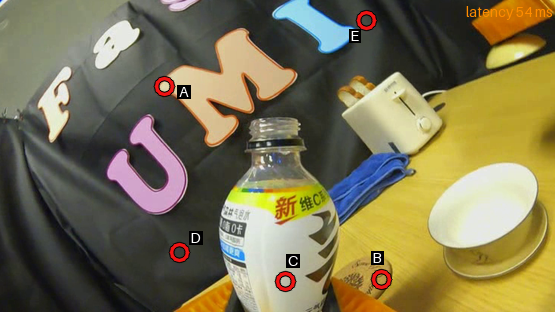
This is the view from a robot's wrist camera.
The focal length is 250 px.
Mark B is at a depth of 18.0 centimeters.
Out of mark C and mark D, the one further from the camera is mark D.
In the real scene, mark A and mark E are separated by 78.5 centimeters, point to point.
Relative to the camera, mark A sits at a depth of 71.9 centimeters.
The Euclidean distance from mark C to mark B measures 14.7 centimeters.
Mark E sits 75.1 centimeters from the camera.
